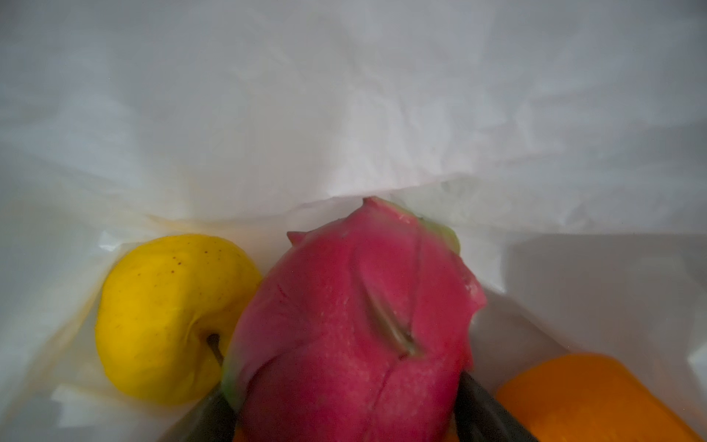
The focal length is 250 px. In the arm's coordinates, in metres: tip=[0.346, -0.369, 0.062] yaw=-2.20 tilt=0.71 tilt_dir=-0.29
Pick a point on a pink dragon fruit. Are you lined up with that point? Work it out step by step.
Pink dragon fruit: at (350, 355)
Where the gripper would land if it went straight down: (341, 385)
Offset right in the picture ≈ 0.010 m
Offset up in the picture ≈ 0.016 m
Picture right, in the arm's axes = (cos(yaw), sin(yaw)) = (cos(-2.20), sin(-2.20)) = (-0.589, -0.808)
Picture up, in the arm's axes = (-sin(yaw), cos(yaw)) = (0.808, -0.589)
Move = offset right × picture right + offset up × picture up = 0.010 × (-0.589, -0.808) + 0.016 × (0.808, -0.589) = (0.007, -0.018) m
Goal = tip + move = (0.346, -0.369) + (0.007, -0.018) = (0.353, -0.387) m
Length of the move = √(0.007² + (-0.018)²) = 0.019 m
Lined up (within 0.02 m)? 0.019 < 0.02, so yes
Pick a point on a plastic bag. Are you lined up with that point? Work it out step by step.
Plastic bag: at (538, 158)
Where the gripper would land if it went straight down: (341, 385)
Offset right in the picture ≈ 0.099 m
Offset up in the picture ≈ 0.099 m
Picture right, in the arm's axes = (cos(yaw), sin(yaw)) = (cos(-2.20), sin(-2.20)) = (-0.589, -0.808)
Picture up, in the arm's axes = (-sin(yaw), cos(yaw)) = (0.808, -0.589)
Move = offset right × picture right + offset up × picture up = 0.099 × (-0.589, -0.808) + 0.099 × (0.808, -0.589) = (0.022, -0.138) m
Goal = tip + move = (0.346, -0.369) + (0.022, -0.138) = (0.368, -0.507) m
Length of the move = √(0.022² + (-0.138)²) = 0.140 m
Lined up (within 0.02 m)? 0.140 ≥ 0.02, so no
